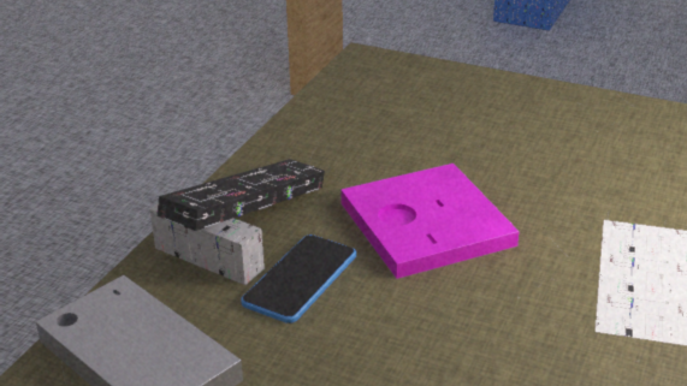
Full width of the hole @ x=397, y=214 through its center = 5 centimeters
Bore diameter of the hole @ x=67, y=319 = 2 centimeters
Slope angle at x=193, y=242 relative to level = 90°
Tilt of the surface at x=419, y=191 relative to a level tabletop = 0°
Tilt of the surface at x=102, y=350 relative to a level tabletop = 0°
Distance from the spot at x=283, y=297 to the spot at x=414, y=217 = 21 centimeters
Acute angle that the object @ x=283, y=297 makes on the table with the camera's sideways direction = 60°
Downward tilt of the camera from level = 33°
